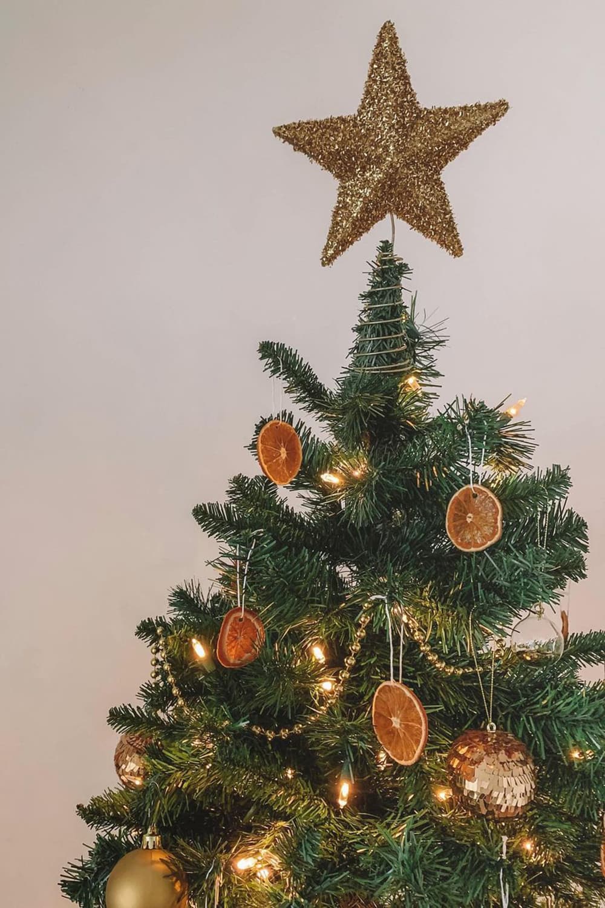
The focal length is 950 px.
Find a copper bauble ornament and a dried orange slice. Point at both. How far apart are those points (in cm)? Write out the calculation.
Copper bauble ornament: at (492, 773), depth ≈ 67.0 cm
Dried orange slice: at (399, 722), depth ≈ 69.5 cm
Gap in the image plane ≈ 6.9 cm
Depth gap = 69.5 - 67.0 = 2.5 cm
Total distance = √(gap in the image plane² + depth gap²) = √(6.9² + 2.5²) = 7.3 cm
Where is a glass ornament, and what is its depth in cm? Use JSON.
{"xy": [537, 637], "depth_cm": 79.1}
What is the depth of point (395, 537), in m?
0.81
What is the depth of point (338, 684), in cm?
76.8
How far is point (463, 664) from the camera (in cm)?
76.5
